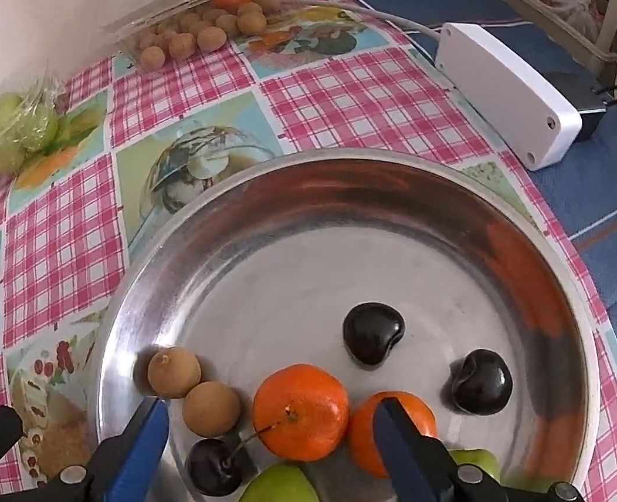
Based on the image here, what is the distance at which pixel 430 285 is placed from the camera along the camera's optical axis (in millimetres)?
176

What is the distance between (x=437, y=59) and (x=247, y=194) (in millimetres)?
195

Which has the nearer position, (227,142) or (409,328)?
(409,328)

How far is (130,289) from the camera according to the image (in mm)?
159

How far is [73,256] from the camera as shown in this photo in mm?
214

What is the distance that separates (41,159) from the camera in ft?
0.882

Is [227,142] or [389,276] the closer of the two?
[389,276]

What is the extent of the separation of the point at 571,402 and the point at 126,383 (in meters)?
0.213

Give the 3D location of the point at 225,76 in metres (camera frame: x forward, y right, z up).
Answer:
(0.267, -0.063, 0.146)

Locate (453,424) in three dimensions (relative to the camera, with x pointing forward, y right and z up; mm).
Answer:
(147, 71, -78)

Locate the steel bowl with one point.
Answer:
(581,317)

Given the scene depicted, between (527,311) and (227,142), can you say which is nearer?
(527,311)

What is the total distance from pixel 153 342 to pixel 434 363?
14.1 cm

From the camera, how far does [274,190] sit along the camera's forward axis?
0.183 metres

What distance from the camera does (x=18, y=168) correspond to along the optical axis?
269 mm

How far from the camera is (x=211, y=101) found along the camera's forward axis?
0.839 ft

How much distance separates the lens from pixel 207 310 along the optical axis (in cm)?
18.1

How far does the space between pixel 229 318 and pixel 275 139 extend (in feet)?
0.401
